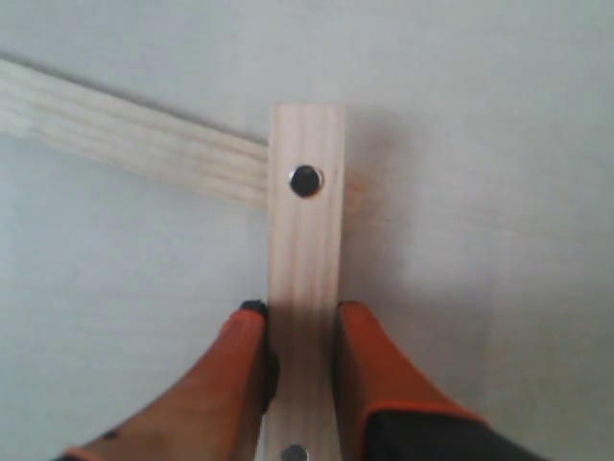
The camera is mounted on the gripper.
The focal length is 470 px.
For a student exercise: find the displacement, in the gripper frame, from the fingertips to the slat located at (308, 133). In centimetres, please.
0.1 right, then 5.2 up, then 0.1 back
